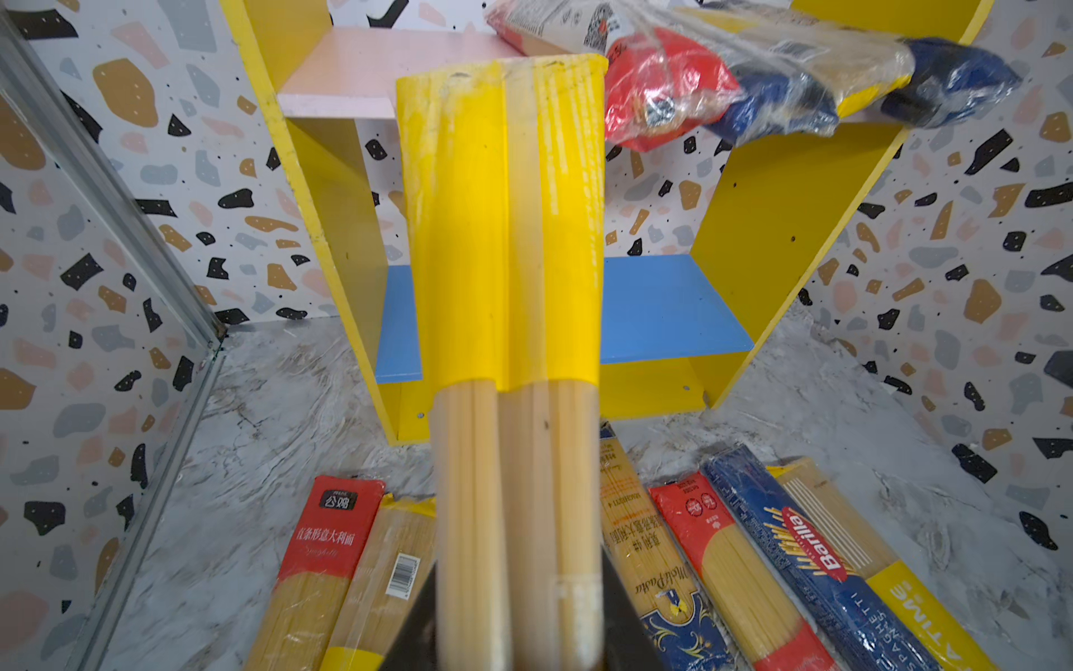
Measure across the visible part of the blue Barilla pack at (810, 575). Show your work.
Actual span ≈ 6.2 cm
Edge pixels: (794, 590), (836, 553)
Apparent span = √((836 − 794)² + (590 − 553)²) = 56 px
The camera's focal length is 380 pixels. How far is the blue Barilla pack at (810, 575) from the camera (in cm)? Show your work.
Depth = focal length × actual span ÷ apparent span = 380 × 6.2 ÷ 56 = 42.1 cm
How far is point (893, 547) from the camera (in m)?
0.487
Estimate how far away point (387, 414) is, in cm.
47.7
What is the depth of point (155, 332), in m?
0.560
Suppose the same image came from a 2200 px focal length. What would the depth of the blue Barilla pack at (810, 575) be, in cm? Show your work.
Depth = focal length × actual span ÷ apparent span = 2200 × 6.2 ÷ 56 = 243.6 cm
